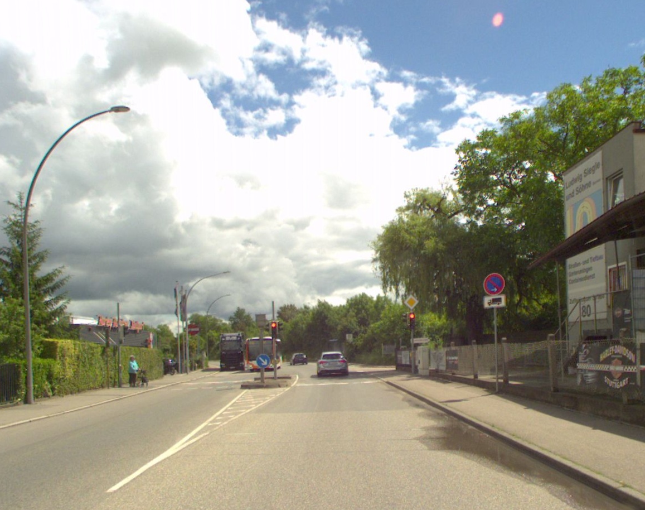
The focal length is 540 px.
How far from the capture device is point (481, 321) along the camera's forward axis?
128 feet

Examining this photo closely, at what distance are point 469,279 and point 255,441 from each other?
25187mm

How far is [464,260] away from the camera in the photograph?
32.0m

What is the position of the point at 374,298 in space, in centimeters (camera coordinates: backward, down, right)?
(-7067, 580, 689)

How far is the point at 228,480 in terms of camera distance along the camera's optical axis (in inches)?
237

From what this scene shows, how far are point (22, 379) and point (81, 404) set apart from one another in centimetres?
198

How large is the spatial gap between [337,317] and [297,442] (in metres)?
65.6

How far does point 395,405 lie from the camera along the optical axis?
13950 mm

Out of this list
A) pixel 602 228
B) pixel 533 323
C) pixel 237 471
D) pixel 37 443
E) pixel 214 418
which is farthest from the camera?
pixel 533 323

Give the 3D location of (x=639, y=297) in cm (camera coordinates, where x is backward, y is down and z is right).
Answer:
(-1051, 84, 633)

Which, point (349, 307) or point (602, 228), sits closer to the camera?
point (602, 228)

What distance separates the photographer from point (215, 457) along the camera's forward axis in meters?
7.46

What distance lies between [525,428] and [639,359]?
6.84ft

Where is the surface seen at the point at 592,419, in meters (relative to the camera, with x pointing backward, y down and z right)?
(-8.87, 2.81, 4.71)

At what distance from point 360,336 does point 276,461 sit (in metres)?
58.3

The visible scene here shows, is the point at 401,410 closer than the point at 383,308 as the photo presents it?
Yes

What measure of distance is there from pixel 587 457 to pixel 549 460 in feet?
1.57

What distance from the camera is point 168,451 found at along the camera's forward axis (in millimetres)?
8141

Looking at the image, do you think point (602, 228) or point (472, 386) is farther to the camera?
point (472, 386)

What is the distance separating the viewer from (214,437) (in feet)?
30.5

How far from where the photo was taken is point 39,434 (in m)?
11.2

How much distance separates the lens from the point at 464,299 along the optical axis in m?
31.7

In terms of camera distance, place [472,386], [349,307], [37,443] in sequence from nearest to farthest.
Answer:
[37,443]
[472,386]
[349,307]
